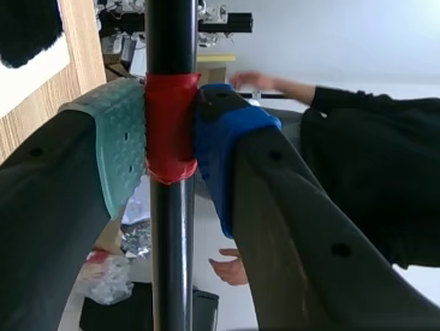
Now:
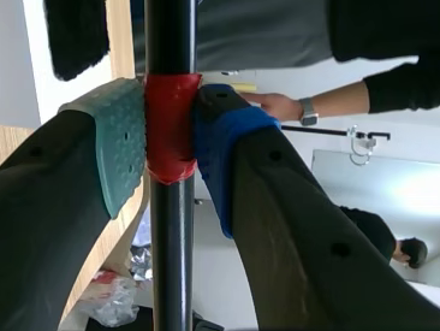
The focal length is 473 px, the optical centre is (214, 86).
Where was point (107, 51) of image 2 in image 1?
[61, 32]
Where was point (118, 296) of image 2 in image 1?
[112, 274]
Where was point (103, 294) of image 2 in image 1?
[97, 273]
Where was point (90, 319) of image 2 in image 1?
[86, 299]
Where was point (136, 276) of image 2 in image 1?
[128, 253]
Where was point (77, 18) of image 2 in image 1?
[22, 0]
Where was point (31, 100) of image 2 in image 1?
out of view
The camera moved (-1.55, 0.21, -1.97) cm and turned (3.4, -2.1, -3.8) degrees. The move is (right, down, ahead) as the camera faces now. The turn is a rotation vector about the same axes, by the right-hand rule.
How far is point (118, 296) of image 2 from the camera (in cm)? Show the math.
In image 1: (112, 274)
Lens distortion: small
Without the rotation = (112, 274) rotated by (-3.4, 2.1, 3.8) degrees = (114, 299)
Disparity in x = 114 - 118 = -4 px, too small to triangulate
Depth ≈ 215.3 cm
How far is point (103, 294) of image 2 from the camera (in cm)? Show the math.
In image 1: (97, 273)
Lens distortion: small
Without the rotation = (97, 273) rotated by (-3.4, 2.1, 3.8) degrees = (99, 297)
Disparity in x = 99 - 103 = -4 px, too small to triangulate
Depth ≈ 216.5 cm
